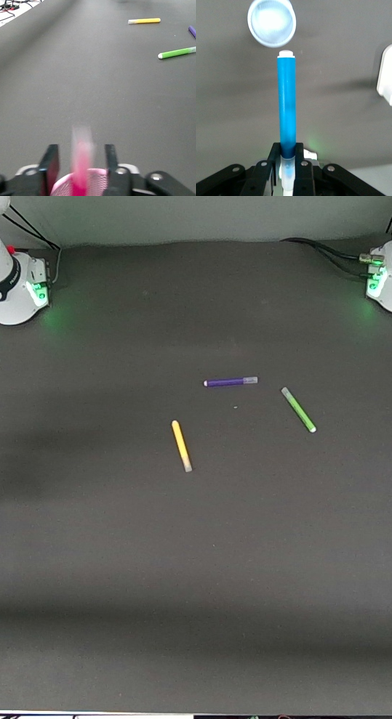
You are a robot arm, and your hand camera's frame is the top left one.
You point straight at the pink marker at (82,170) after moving 0.1 inches to the left and 0.5 inches down.
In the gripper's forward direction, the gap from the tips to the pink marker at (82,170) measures 0.6 inches.
